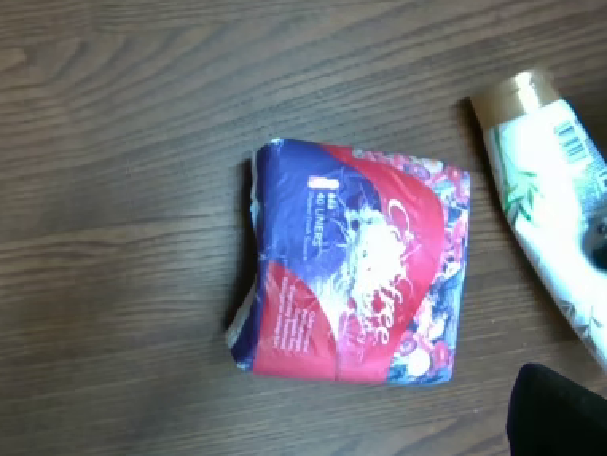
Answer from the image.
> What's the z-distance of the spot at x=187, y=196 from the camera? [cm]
Around 33.1 cm.
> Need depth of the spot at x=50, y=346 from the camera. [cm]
Around 30.9 cm.
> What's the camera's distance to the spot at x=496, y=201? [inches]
Around 14.9 in.
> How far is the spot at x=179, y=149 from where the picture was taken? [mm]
Around 331 mm.
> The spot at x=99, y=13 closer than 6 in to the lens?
No.
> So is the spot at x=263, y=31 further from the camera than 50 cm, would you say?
No.
